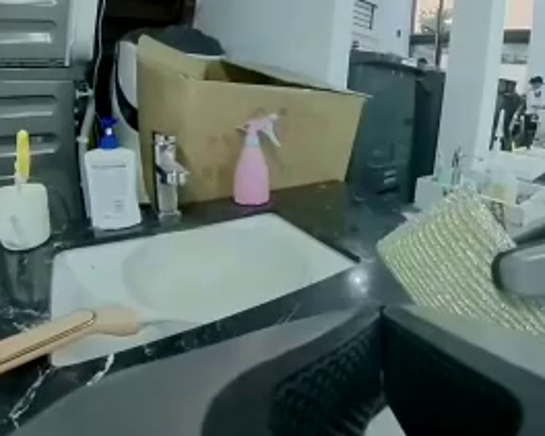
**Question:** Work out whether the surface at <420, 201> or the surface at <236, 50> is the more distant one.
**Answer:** the surface at <236, 50>

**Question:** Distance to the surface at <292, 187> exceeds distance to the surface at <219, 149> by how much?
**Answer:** approx. 0.5 ft

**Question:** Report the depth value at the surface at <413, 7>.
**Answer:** approx. 14.0 ft

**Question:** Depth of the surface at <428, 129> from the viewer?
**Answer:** approx. 5.5 ft

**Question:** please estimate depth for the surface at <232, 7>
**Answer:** approx. 5.6 ft

